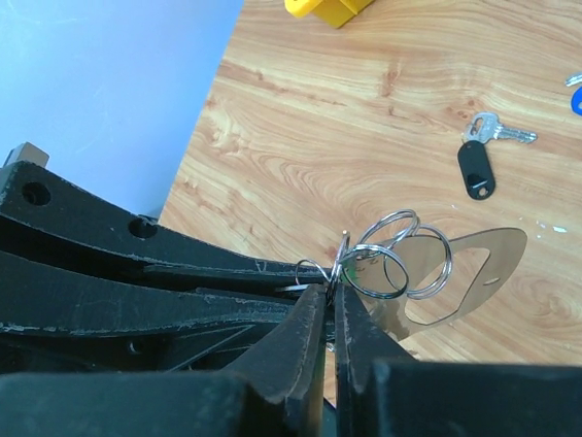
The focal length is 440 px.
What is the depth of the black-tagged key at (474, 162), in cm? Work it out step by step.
True size ≈ 4.9 cm
Edges: (468, 140), (484, 199)
Size in the image = √((484 - 468)² + (199 - 140)²) = 61 px
Depth = focal length · true size / size in the image = 440 · 4.9 / 61 = 35.3 cm
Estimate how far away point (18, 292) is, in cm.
12.1
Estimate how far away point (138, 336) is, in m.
0.150
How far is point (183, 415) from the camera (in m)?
0.032
